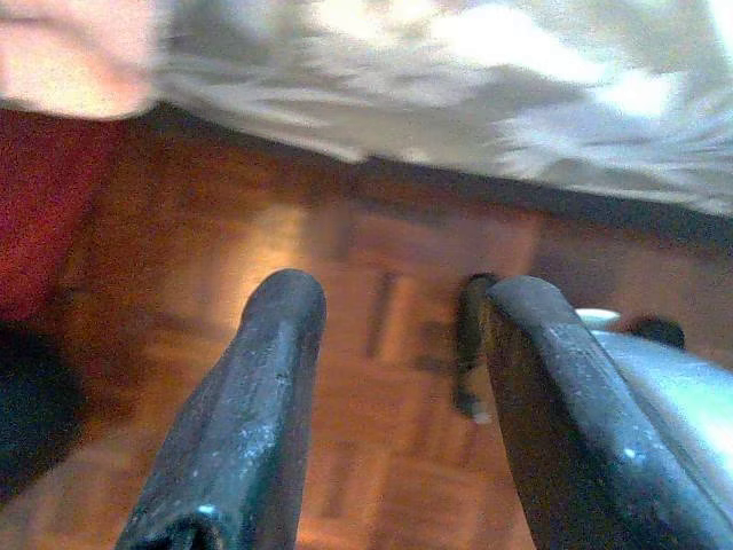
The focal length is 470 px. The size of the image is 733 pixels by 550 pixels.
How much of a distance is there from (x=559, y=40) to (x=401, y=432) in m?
0.546

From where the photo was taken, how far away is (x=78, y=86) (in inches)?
9.17

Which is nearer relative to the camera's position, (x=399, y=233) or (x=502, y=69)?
(x=502, y=69)

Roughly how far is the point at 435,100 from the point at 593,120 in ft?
0.302

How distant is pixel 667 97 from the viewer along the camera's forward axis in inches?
9.75

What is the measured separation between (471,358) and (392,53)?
1.531ft

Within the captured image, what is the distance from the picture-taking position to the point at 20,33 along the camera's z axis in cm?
23.4

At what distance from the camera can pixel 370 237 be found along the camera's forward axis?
63.3 centimetres

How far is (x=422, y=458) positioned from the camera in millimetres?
655

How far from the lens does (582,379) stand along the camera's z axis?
0.063 meters

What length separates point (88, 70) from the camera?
8.69 inches

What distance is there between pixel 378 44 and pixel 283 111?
0.118m

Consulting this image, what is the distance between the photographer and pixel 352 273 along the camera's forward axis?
64.1 centimetres

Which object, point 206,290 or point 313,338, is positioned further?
point 206,290

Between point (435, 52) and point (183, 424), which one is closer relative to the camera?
point (183, 424)

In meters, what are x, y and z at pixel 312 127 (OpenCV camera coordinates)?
(-0.044, -0.113, 0.357)

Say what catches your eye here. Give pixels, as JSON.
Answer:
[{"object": "wooden floor", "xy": [344, 285]}]

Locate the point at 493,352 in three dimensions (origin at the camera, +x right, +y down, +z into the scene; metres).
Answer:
(0.026, 0.016, 0.098)
